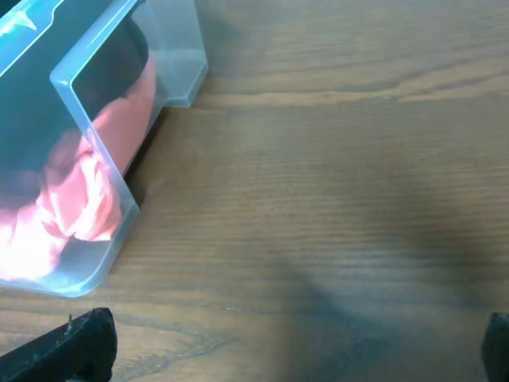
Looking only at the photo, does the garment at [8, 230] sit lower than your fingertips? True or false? False
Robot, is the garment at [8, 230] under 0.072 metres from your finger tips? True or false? False
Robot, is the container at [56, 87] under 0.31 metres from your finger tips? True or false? True
